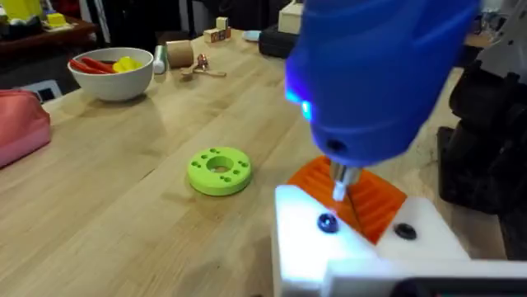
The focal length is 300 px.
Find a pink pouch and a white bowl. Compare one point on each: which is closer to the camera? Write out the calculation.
Pink pouch: at (20, 128), depth ≈ 43.4 cm
White bowl: at (111, 77), depth ≈ 52.6 cm
Comparison: 43.4 < 52.6
Answer: pink pouch
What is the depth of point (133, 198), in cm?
38.6
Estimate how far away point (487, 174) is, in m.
0.426
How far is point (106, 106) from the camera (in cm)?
57.5
